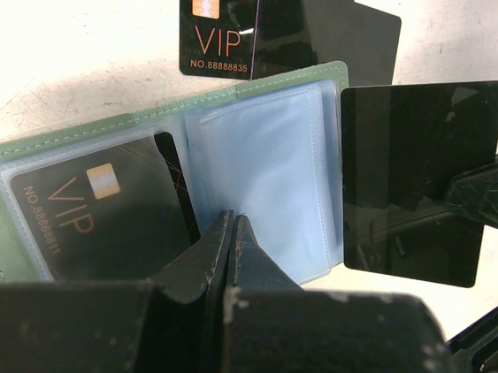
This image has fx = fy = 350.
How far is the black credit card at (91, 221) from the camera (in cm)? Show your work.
Real size: about 5.0 cm
Opposite edges: (35, 240), (180, 193)
Size in the image = sqrt((180 - 35)^2 + (240 - 193)^2) = 152 px
Depth = focal length * real size / size in the image = 350 * 5.0 / 152 = 11.5 cm
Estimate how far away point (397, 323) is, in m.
0.031
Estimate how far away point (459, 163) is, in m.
0.125
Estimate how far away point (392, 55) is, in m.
0.182
